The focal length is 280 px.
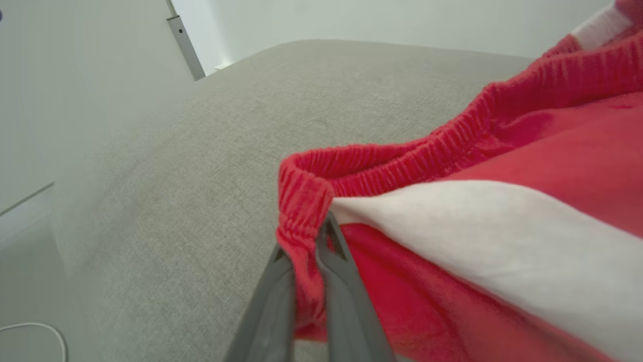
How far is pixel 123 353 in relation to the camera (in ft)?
0.456

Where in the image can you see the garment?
(527, 155)

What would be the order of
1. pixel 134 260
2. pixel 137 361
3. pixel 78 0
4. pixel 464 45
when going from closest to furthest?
pixel 137 361 → pixel 134 260 → pixel 464 45 → pixel 78 0

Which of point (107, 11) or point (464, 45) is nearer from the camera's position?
point (464, 45)

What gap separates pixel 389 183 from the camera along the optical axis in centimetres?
13.4

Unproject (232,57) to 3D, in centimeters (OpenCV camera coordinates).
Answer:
(-33.3, -46.1, 108.9)

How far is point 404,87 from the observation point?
0.270 meters

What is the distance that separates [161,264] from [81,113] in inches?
36.05

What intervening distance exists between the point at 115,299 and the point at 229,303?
0.274 ft

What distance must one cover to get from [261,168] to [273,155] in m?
0.016

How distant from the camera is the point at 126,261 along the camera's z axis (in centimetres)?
19.1

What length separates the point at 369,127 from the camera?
9.00 inches

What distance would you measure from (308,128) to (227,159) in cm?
7.7

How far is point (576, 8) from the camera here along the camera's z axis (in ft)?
1.304

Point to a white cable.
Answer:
[24,324]

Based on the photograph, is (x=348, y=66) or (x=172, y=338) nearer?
(x=172, y=338)

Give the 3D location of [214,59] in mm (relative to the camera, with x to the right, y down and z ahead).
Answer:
(-418, -471, 1137)

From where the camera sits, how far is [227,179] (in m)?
0.231

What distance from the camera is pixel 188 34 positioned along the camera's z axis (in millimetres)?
1057
